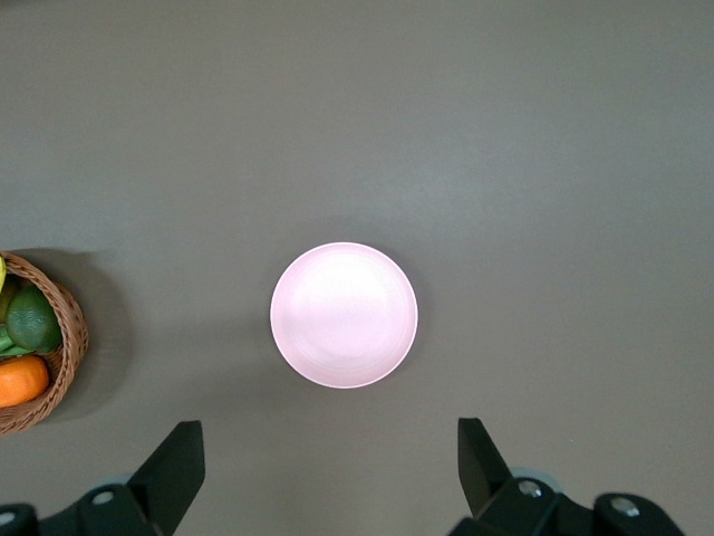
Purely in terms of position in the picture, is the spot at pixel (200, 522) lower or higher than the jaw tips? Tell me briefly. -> In the picture, the spot at pixel (200, 522) appears lower than the jaw tips.
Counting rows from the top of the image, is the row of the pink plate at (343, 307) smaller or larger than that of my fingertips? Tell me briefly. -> The row number is smaller for the pink plate at (343, 307).
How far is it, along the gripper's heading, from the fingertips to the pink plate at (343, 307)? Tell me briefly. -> The pink plate: 428mm.
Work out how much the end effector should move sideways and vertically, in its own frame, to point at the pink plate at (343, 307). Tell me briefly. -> It's 8mm to the left and 42mm down.
